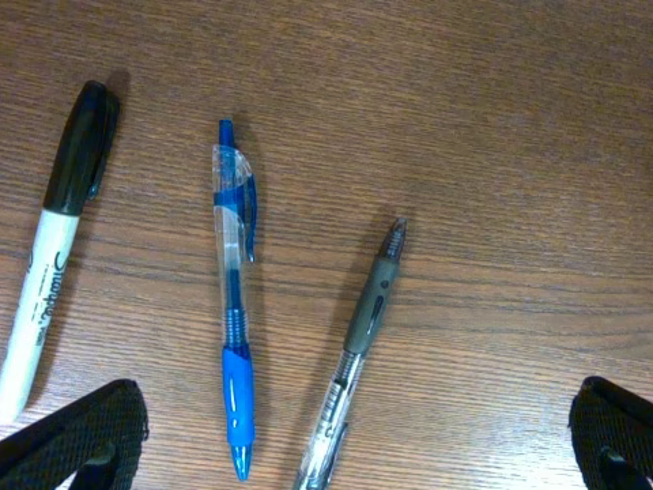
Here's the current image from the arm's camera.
Prompt: If a horizontal line sweeps down the photo from its top edge, which would it touch first, the grey pen at x=327, y=440 or the blue pen at x=236, y=208?
A) the blue pen B) the grey pen
Response: A

Prompt: After a horizontal flip of this photo, the gripper would be on which side of the blue pen at x=236, y=208: right or left?
A) left B) right
Response: A

